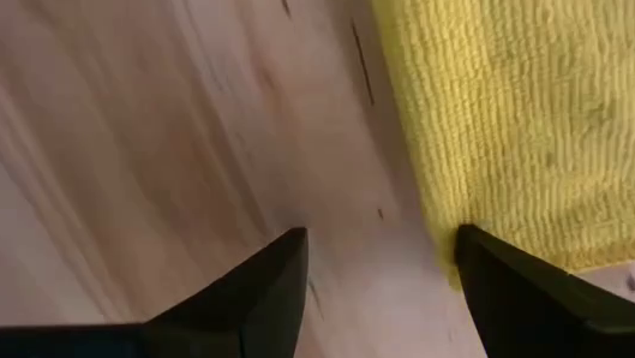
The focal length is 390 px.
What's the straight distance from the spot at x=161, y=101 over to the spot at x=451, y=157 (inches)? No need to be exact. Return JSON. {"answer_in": 3}
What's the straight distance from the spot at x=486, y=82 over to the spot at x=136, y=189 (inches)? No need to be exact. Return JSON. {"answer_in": 4}
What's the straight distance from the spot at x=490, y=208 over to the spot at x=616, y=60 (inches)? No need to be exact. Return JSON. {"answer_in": 2}
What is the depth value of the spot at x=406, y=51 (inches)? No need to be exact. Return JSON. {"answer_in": 3}
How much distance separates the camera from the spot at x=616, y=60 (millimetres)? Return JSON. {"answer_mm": 86}
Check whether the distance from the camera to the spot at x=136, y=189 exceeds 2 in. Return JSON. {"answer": true}
